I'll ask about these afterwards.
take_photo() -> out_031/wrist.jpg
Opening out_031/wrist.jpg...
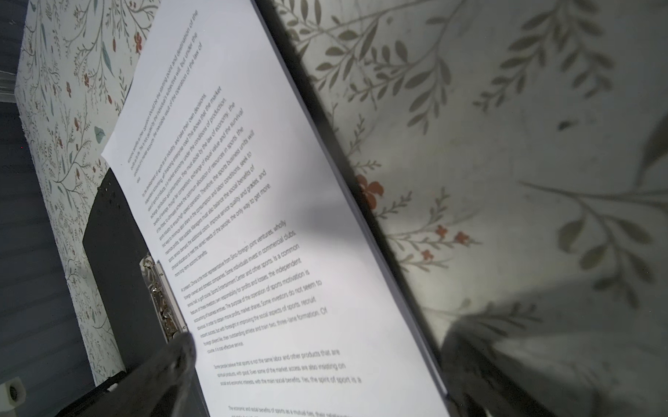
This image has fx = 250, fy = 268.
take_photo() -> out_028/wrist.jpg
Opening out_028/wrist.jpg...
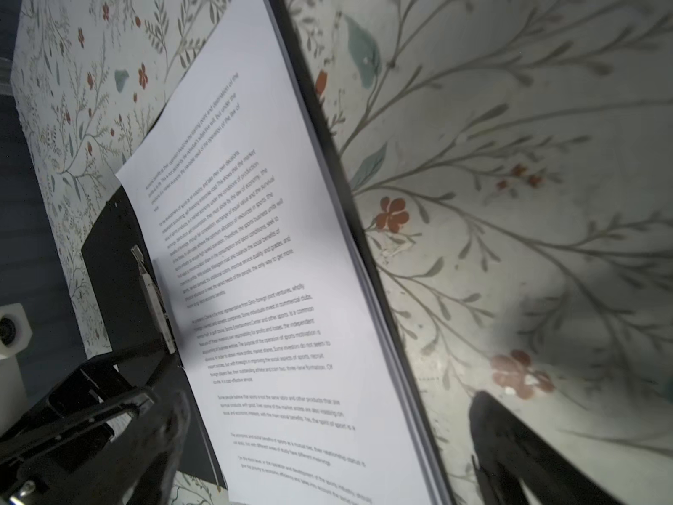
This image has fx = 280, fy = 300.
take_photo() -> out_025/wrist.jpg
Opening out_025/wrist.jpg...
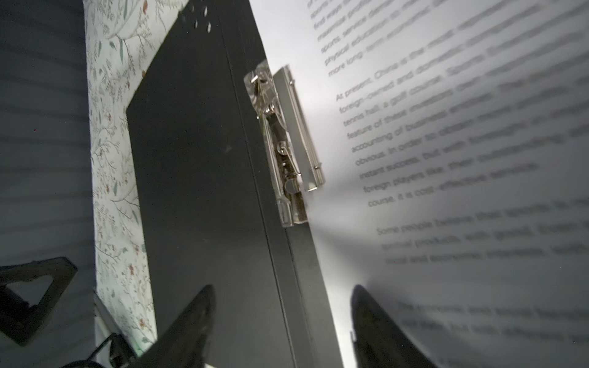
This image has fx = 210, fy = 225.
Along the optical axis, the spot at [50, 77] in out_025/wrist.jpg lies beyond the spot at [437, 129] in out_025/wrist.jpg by 36 cm.
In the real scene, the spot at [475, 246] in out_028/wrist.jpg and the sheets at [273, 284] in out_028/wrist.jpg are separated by 12 cm, point to point.
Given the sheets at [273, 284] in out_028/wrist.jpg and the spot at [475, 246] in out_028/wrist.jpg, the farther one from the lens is the sheets at [273, 284] in out_028/wrist.jpg.
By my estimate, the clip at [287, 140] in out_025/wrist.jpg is 13 cm from the camera.
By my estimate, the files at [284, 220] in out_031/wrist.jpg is 13 cm from the camera.
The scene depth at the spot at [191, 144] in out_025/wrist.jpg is 19 cm.
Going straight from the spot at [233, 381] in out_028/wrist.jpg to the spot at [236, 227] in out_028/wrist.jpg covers 12 cm.
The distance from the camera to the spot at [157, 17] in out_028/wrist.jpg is 20 cm.
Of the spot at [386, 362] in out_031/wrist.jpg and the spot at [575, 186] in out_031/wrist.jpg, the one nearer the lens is the spot at [575, 186] in out_031/wrist.jpg.
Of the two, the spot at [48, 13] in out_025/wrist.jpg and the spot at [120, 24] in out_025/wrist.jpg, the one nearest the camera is the spot at [120, 24] in out_025/wrist.jpg.
